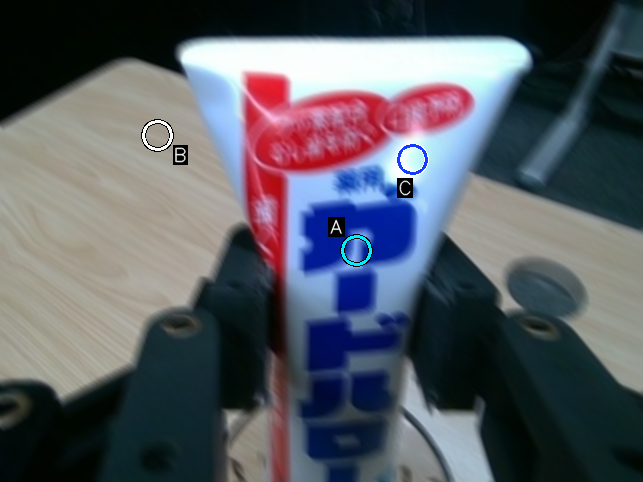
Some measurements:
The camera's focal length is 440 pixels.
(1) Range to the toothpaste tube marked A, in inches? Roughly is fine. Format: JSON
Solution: {"result_in": 3}
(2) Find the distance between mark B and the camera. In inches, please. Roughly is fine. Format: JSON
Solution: {"result_in": 17}
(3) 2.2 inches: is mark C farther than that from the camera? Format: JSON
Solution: {"result": true}
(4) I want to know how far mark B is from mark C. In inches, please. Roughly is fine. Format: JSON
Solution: {"result_in": 16}
